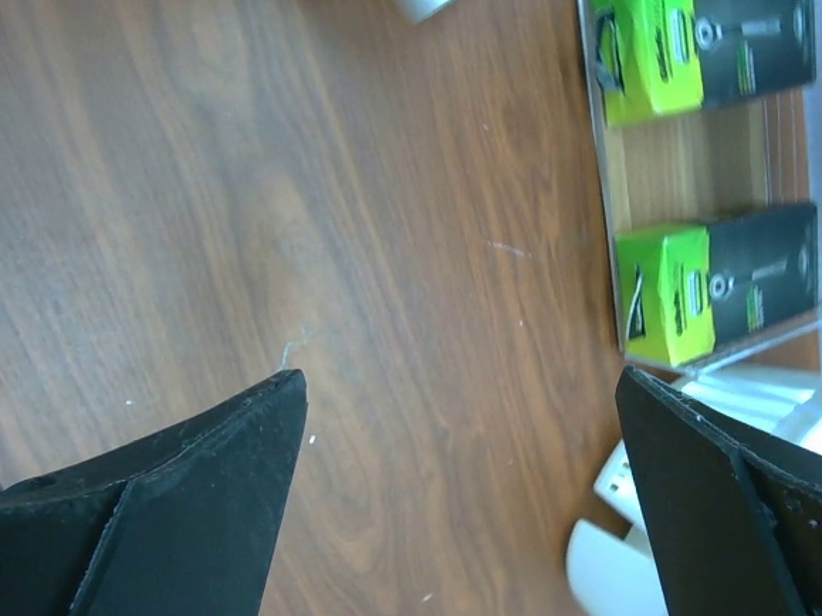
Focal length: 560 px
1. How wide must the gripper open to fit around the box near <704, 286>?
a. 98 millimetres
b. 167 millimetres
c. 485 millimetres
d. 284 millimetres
a
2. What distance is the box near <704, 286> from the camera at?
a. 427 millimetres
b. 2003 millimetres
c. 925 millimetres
a
